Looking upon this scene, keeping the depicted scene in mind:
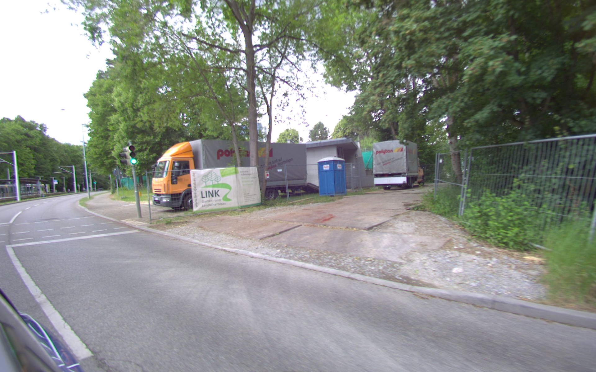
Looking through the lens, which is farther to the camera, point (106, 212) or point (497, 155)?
point (106, 212)

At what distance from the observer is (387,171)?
19957 mm

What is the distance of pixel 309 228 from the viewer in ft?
27.1

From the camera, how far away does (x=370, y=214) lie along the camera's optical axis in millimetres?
9198

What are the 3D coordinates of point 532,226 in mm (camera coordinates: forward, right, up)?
(5710, 4413, -736)

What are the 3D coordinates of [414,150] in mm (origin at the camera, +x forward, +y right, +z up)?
(21320, 8368, 2334)

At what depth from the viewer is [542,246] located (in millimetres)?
5223

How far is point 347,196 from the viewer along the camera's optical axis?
15705 mm

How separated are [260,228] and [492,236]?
5.48 metres

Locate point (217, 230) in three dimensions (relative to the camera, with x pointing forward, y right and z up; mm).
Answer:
(9205, -2259, -1314)

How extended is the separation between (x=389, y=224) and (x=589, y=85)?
15.2 feet

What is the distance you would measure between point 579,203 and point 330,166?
12206mm

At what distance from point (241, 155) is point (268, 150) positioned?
3.11m

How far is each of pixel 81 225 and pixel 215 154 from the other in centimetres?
649

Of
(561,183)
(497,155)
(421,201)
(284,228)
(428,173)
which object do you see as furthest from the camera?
(428,173)

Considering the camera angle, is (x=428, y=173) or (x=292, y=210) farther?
(x=428, y=173)

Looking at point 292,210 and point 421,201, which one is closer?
point 421,201

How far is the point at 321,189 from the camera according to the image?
2123 cm

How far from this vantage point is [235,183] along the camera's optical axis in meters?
13.1

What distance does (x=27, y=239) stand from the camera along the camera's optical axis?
31.0 feet

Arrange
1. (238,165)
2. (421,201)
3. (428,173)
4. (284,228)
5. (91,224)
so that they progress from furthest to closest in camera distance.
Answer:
(428,173), (238,165), (91,224), (421,201), (284,228)

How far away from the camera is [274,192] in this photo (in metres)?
18.6

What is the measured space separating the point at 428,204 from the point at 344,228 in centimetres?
424
